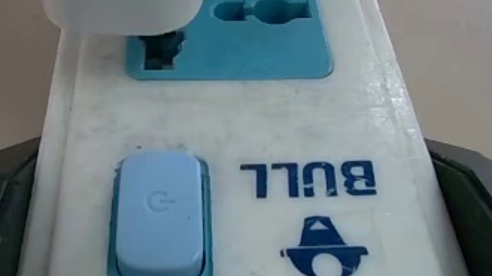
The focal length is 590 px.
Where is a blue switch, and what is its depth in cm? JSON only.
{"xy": [160, 220], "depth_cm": 7.2}
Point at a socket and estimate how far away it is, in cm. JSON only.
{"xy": [231, 38], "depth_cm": 9.7}
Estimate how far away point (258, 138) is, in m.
0.082
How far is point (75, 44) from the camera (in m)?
0.098
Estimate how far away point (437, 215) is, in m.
0.076
